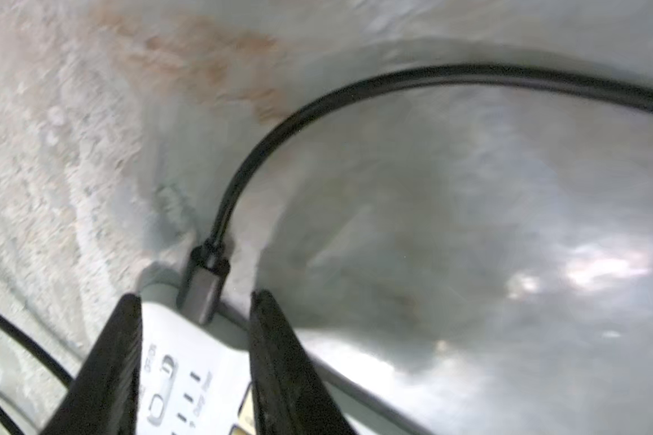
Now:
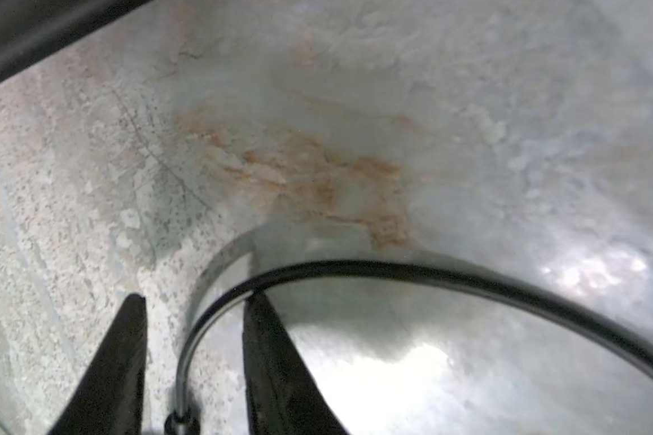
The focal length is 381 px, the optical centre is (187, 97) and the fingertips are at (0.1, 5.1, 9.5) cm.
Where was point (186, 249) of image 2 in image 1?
[103, 141]
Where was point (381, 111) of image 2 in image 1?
out of view
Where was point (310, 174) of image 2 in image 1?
[203, 54]
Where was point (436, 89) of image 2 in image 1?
out of view
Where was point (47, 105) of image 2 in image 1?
out of view
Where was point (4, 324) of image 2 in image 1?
out of view
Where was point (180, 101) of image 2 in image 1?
out of view
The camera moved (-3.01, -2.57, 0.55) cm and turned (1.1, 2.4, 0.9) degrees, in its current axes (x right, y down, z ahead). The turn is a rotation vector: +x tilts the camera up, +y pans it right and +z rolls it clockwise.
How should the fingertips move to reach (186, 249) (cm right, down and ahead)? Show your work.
Match in image 1: (103, 141)
Lens distortion: small
Corrected for the turn = (103, 141) rotated by (-1.1, -2.4, -0.9) degrees = (87, 150)
Parallax in x = 87 - 186 = -99 px
Pixels from centre = 87 - 187 = -100 px
Depth = (focal length * move right - pixels from centre * move ahead) / parallax = (381 * (-3.01) - (-100) * 0.55) / (-99) = (-1146.81 - (-55)) / (-99) = -1091.81 / (-99) = 11.0 cm
Right of the camera ≈ 0.0 cm
Down from the camera ≈ 4.1 cm
Offset = (right, down, depth) - fingertips = (0.0, 4.1, 11.0) - (0.1, 5.1, 9.5) = (-0.1, -1.0, 1.5) cm
Between the fingers? no
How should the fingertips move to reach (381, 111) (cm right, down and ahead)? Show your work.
Match in image 1: out of view, so can't triangulate
Depth ≈ 8.4 cm
Right of the camera = (x - centre x) * depth / focal length = (381 - 187) * 8.4 / 381 = 4.3 cm
Down from the camera = (y - centre y) * depth / focal length = (111 - 97) * 8.4 / 381 = 0.3 cm
Offset = (right, down, depth) - fingertips = (4.3, 0.3, 8.4) - (0.1, 5.1, 9.5) = (4.2, -4.8, -1.1) cm
Between the fingers? no
